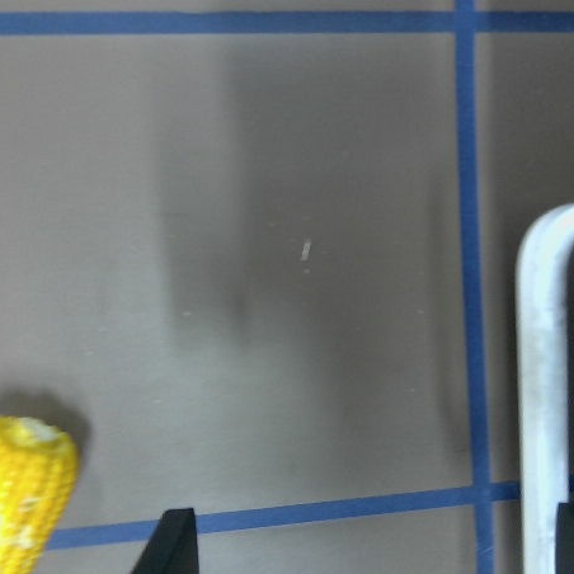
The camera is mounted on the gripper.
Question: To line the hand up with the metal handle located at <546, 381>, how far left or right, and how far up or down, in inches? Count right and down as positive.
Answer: [+2.4, -1.1]

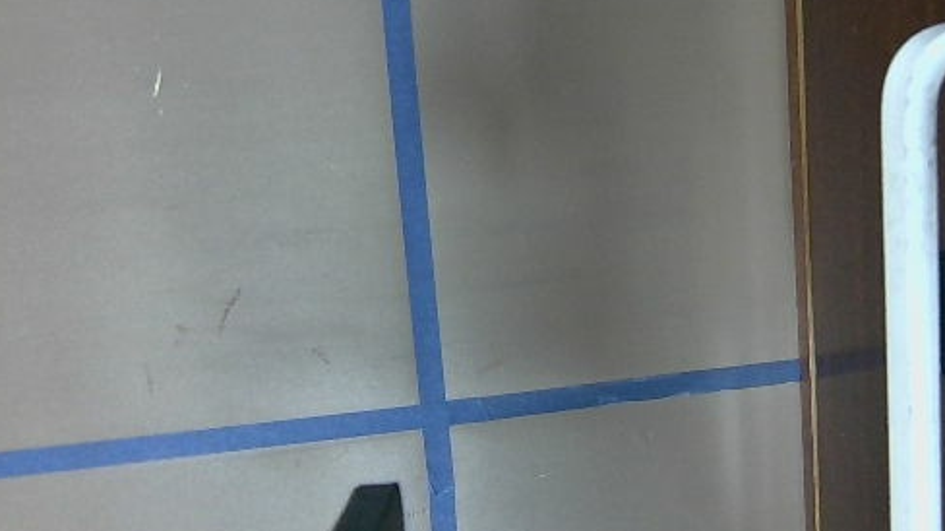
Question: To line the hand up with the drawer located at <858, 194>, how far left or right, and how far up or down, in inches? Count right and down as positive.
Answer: [+3.0, -1.3]

